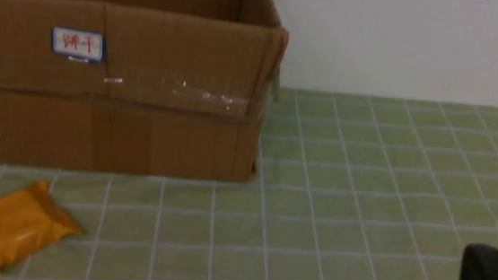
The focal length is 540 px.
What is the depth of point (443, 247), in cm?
53.8
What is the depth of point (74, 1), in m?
0.411
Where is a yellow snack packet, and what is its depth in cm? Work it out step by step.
Pixel: (32, 223)
Endpoints: (15, 192), (40, 248)
Size in the image = √((40 - 15)² + (248 - 192)²) = 61 px
Actual size ≈ 5.4 cm
Distance = focal length · actual size / size in the image = 540 · 5.4 / 61 = 47.8 cm
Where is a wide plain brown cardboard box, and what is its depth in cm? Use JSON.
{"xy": [144, 37], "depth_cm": 42.5}
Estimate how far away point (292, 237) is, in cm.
51.6
